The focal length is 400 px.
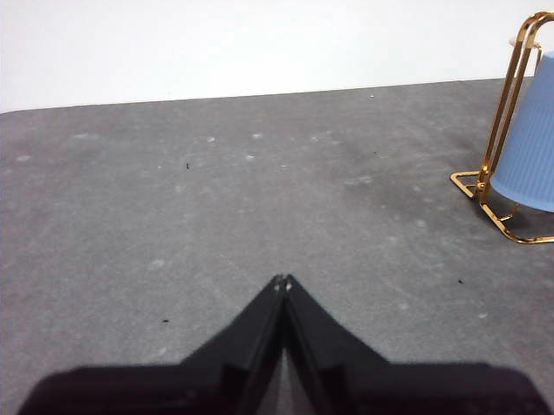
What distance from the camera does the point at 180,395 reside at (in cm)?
5.3

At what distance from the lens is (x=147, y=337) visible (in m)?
0.268

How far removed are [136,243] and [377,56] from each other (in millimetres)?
561

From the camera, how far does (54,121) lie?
24.49 inches

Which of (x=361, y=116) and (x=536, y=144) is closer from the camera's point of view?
(x=536, y=144)

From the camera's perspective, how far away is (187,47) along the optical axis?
66.0cm

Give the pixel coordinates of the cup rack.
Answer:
(503,120)

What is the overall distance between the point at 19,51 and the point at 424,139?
62.6cm

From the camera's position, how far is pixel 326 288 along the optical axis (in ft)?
0.990

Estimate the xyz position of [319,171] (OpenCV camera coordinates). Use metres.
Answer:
(0.050, -0.042, 0.462)

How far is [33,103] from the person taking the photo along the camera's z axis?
0.669m

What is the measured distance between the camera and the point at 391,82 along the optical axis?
0.743 metres

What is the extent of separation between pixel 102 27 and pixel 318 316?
2.207ft

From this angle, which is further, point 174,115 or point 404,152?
point 174,115

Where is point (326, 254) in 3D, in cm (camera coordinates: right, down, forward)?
(4.2, 4.0, 33.6)

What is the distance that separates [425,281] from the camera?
1.003 feet

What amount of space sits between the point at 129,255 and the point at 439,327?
0.249 meters

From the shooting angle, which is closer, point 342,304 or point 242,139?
point 342,304
